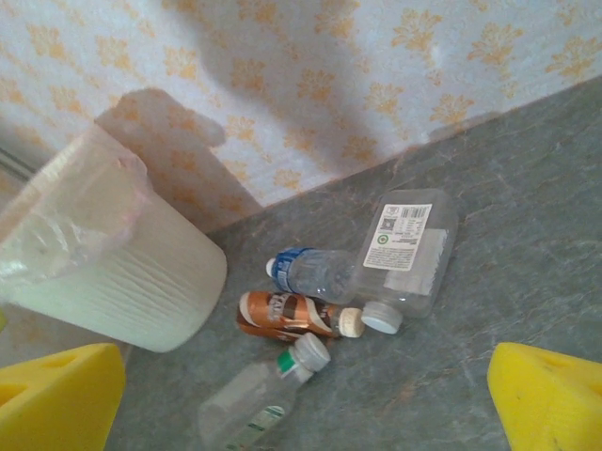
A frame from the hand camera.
Query: If someone wants to set a spoon beside the white cap @ (379, 315) on the side opposite the gripper, which side, right or left, in the camera's view should they use?
Result: right
Query: If the robot was trying to centre the white label @ (398, 234), did its aim overshoot to the left?
Result: yes
Query: In the camera's view, which way, left or right, should the white cap @ (379, 315) be pushed to move it away from the gripper?
Result: right
